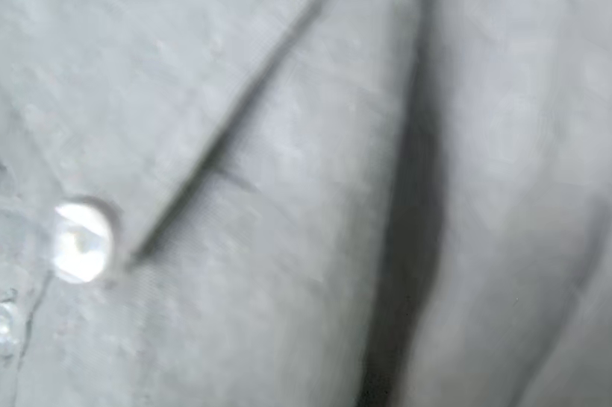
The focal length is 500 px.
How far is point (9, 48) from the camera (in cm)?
8.3
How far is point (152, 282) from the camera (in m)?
0.084
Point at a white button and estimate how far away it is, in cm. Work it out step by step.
Pixel: (82, 244)
Endpoints: (78, 282), (87, 201)
Apparent span = √((87 − 78)² + (282 − 201)²) = 81 px
True span ≈ 1.3 cm
Distance from the camera = focal length × true span ÷ apparent span = 500 × 1.3 ÷ 81 = 8.0 cm
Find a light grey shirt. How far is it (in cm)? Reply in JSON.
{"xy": [395, 35], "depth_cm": 6.8}
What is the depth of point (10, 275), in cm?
10.3
